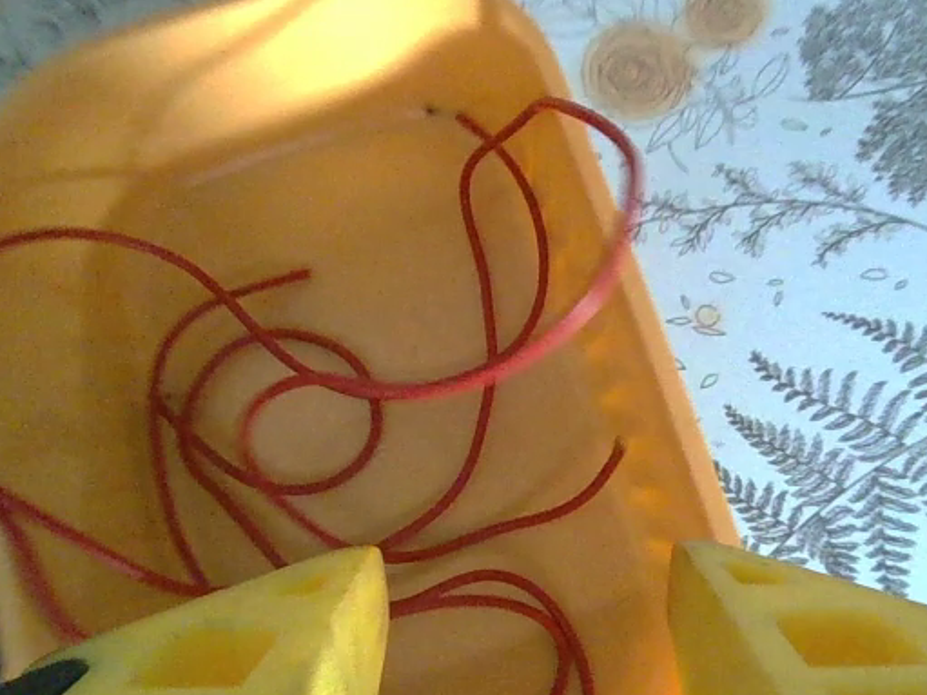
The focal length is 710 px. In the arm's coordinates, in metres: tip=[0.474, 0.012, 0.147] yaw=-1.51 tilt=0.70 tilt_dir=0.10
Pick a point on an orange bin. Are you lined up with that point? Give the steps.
Orange bin: pixel (352, 40)
Going straight down, the gripper lands at: (539, 535)
Error right in the image ≈ -0.053 m
Error up in the image ≈ 0.145 m
Image right, in the arm's axes = (cos(yaw), sin(yaw)) = (cos(-1.51), sin(-1.51)) = (0.061, -0.998)
Image up, in the arm's axes = (-sin(yaw), cos(yaw)) = (0.998, 0.061)
Move = error right · image right + error up · image up = -0.053 · (0.061, -0.998) + 0.145 · (0.998, 0.061) = (0.141, 0.062) m
Target = tip + move = (0.474, 0.012) + (0.141, 0.062) = (0.615, 0.074) m
Distance to move = √(0.141² + 0.062²) = 0.154 m
Lined up (within 0.02 m)? 0.154 ≥ 0.02, so no
